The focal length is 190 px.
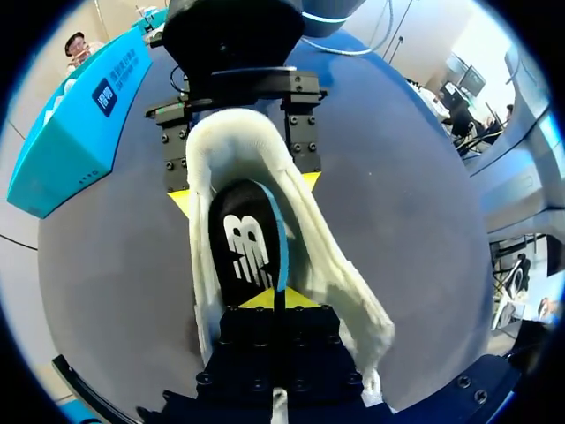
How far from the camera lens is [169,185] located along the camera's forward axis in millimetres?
113

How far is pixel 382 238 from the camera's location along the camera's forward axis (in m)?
0.185

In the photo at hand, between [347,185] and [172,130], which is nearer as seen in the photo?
[172,130]

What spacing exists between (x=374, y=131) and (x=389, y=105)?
4.16 inches

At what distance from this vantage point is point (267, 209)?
0.106 metres

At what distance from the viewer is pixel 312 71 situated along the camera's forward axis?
26.3 cm

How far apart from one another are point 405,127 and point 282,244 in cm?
31.0

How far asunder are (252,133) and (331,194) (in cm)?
13.6

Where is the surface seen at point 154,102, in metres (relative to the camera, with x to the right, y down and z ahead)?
(-0.214, -0.193, 0.220)

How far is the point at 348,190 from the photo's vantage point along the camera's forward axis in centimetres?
19.7

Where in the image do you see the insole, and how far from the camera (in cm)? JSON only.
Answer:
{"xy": [250, 252], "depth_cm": 10.7}

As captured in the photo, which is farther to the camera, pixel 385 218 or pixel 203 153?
pixel 385 218

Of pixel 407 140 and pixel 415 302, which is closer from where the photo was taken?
pixel 415 302

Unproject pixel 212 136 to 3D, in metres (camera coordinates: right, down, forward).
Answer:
(-0.029, -0.034, 0.070)

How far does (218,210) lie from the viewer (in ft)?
0.353

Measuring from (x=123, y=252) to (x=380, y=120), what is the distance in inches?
15.82

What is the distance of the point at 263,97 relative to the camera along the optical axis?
11.2cm

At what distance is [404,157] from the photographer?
22.2cm
